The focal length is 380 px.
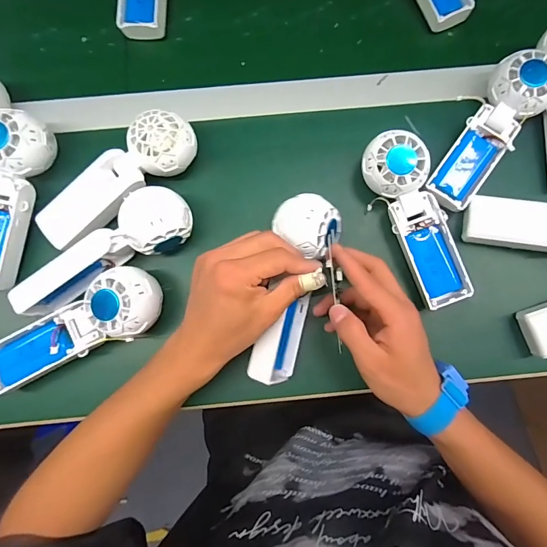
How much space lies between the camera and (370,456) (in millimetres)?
382

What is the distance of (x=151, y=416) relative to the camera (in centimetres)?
33.8

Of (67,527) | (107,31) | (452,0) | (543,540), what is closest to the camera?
(543,540)

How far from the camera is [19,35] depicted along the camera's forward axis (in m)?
0.464

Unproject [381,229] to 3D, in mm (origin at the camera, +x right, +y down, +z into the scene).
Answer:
(115, -47, 386)

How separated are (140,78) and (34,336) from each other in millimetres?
295

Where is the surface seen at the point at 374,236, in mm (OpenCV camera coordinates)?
(109, -41, 391)

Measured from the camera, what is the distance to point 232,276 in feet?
0.929

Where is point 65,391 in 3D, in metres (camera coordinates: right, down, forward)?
(-0.203, 0.114, 0.410)

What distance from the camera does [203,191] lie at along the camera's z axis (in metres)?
0.413

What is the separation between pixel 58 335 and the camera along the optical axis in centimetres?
38.2

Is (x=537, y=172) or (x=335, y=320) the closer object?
(x=335, y=320)

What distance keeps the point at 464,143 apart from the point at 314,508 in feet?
1.180

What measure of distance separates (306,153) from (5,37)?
15.27 inches

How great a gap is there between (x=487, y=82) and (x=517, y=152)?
0.277 ft

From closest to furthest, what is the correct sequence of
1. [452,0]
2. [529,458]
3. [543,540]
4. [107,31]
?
1. [543,540]
2. [452,0]
3. [107,31]
4. [529,458]

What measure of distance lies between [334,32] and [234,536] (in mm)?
504

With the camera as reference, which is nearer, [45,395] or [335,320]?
[335,320]

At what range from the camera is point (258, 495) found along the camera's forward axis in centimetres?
34.0

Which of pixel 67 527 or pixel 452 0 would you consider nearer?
pixel 67 527

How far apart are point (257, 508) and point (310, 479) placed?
0.058m

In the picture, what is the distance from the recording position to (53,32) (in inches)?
18.17

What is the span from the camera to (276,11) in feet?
1.419
